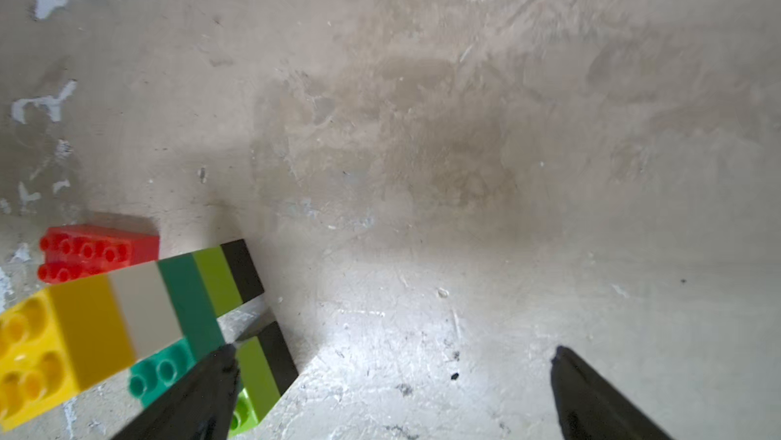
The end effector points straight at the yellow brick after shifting 0.099 m to the left and 0.003 m up.
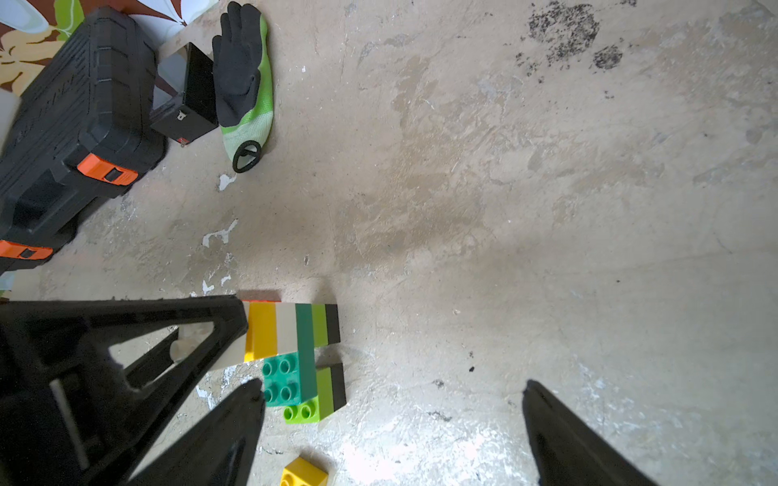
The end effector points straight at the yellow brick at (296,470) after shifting 0.075 m to the left and 0.166 m down.
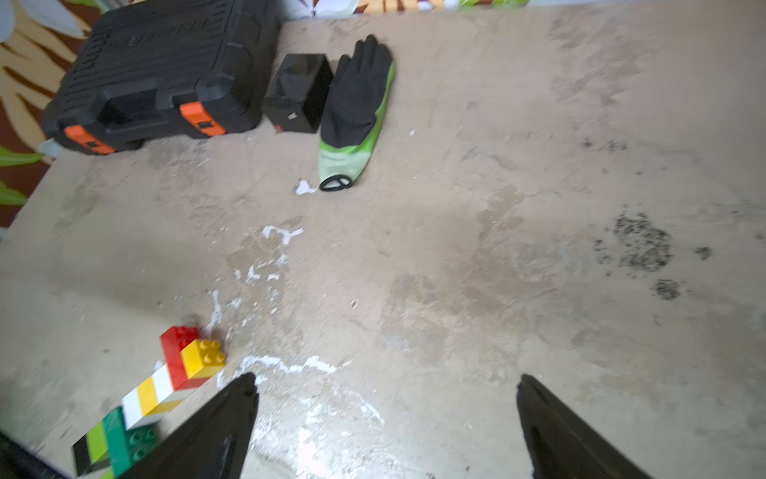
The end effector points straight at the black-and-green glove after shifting 0.039 m to the left and 0.072 m up.
